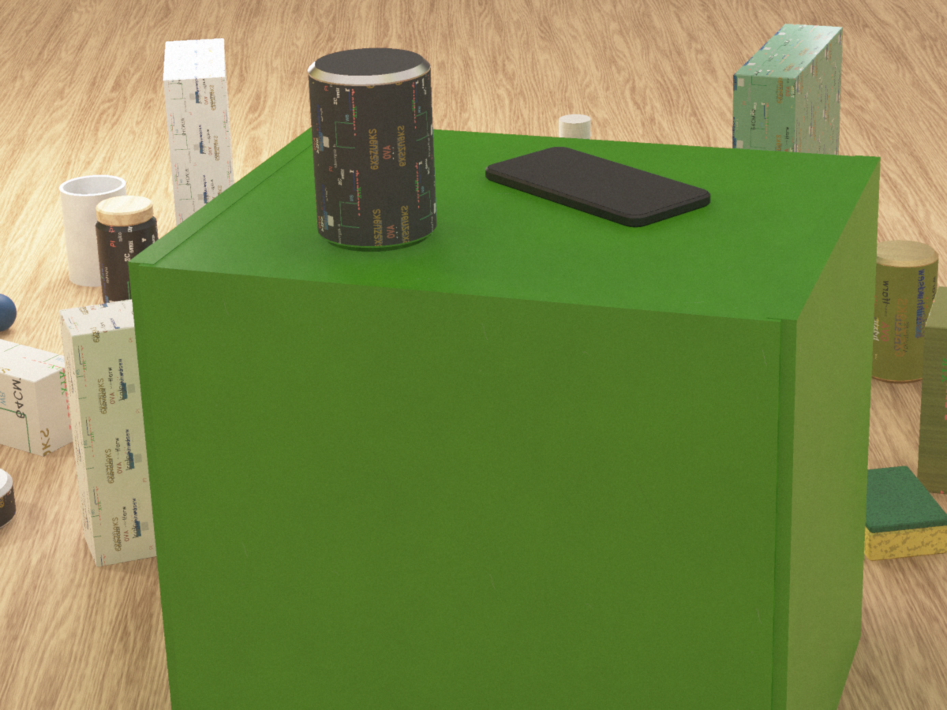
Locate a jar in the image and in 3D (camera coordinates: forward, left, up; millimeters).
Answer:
(122, 241), at (2244, 360, 117)

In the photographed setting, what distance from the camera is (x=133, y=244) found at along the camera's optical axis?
224.7 centimetres

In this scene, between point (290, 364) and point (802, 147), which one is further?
point (802, 147)

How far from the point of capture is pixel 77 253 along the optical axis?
2.344 m

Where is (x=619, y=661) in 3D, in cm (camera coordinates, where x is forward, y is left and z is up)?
(131.7, -8.8, -18.5)

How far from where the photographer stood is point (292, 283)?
1.290 metres

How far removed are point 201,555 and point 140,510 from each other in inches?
14.68

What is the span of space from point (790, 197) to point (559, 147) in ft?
0.569

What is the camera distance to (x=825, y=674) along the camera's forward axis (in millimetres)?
1449

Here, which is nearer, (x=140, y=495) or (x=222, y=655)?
(x=222, y=655)

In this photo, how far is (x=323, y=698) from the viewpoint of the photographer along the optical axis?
1.397 m

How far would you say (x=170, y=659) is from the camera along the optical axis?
142.9cm

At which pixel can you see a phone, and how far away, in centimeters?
(598, 186), 140.7 centimeters

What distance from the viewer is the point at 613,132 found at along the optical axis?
111.23 inches

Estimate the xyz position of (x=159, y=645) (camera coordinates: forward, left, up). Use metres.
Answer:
(1.633, 0.235, -0.217)

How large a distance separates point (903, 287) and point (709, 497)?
0.803 m

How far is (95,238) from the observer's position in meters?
2.333

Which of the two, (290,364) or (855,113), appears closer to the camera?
(290,364)

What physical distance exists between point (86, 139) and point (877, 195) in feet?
5.281
